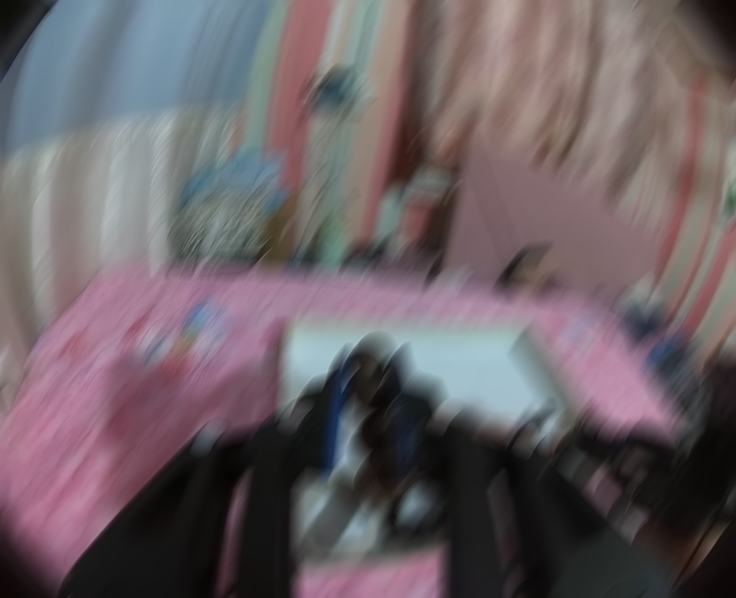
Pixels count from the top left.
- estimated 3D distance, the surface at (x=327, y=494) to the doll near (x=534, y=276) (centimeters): 109
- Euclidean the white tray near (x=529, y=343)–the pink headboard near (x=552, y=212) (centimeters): 94
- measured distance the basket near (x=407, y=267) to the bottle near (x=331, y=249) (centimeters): 28
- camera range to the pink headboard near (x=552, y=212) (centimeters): 99
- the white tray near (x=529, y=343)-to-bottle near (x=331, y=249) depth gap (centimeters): 65
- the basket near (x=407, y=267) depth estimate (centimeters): 104
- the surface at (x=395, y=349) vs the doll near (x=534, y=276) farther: doll near (x=534, y=276)
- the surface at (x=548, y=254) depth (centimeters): 106
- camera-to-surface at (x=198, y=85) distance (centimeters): 37
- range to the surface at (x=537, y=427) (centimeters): 25
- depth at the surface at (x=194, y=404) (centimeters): 21
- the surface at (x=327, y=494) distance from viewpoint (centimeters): 18
